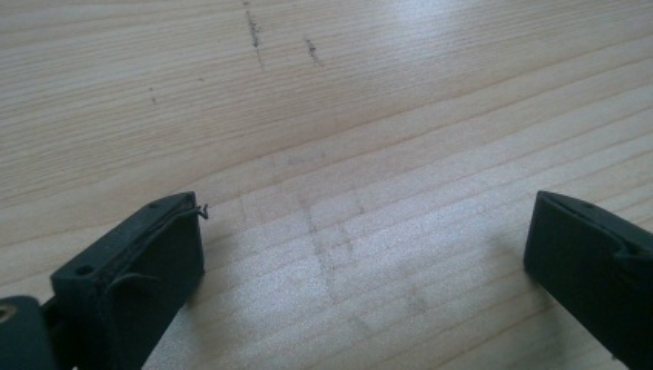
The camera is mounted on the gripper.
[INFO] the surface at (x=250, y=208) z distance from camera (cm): 10.5
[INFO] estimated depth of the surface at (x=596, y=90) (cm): 12.5
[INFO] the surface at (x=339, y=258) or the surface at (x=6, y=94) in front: surface at (x=339, y=258)
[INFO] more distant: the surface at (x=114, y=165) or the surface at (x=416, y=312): surface at (x=114, y=165)
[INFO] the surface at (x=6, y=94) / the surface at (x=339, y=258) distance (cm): 13.9
